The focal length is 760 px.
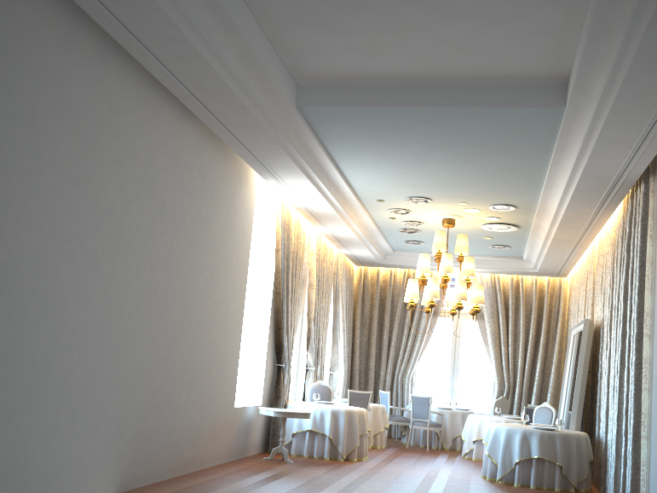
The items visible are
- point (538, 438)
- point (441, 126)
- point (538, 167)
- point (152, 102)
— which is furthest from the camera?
point (538, 438)

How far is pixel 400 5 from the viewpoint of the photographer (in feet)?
21.7

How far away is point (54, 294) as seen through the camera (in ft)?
20.2

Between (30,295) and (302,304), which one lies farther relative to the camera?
(302,304)

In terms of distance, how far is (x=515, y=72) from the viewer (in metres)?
7.80

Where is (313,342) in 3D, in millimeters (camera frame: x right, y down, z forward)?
(-302, 1883, 14768)

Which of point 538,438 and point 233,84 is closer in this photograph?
point 233,84

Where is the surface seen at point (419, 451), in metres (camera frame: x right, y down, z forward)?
(1.81, 4.08, 14.98)

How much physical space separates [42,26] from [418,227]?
9.77 metres

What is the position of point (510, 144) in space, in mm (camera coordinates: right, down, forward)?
(2205, -1235, 9304)

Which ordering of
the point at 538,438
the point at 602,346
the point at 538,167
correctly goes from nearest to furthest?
the point at 538,167, the point at 538,438, the point at 602,346

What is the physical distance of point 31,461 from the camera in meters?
5.94

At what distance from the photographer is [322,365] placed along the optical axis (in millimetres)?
15209

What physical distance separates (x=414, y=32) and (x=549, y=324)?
12145 mm

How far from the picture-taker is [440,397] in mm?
24460

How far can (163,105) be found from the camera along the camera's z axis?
26.4ft

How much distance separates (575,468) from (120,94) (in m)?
8.21

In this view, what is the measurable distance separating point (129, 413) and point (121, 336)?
0.85 m

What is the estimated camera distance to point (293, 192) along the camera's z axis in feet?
37.9

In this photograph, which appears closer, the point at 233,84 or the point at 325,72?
the point at 233,84

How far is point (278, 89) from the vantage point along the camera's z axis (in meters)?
7.97

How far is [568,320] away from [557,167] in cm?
802

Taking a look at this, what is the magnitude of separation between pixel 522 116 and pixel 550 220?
4628 millimetres
